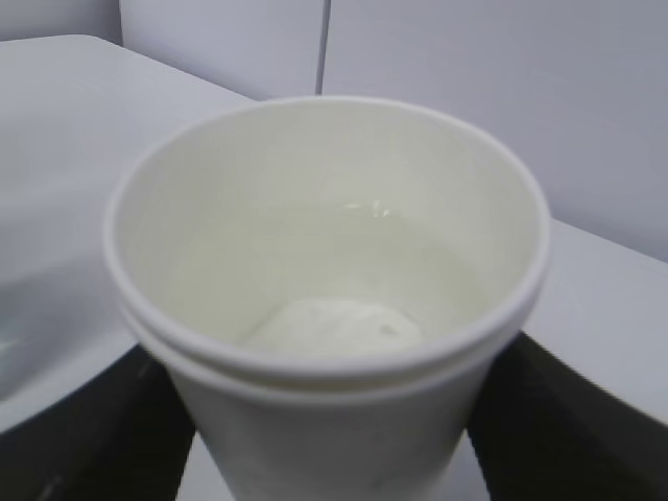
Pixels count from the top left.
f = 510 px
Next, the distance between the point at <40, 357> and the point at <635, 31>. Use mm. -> 348 mm.
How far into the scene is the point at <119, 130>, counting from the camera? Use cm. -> 39.6 cm.
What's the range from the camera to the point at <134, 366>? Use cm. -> 8.7 cm.
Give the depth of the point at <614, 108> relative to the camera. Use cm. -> 31.9 cm.
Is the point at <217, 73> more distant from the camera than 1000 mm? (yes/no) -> No.
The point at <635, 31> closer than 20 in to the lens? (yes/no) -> Yes.
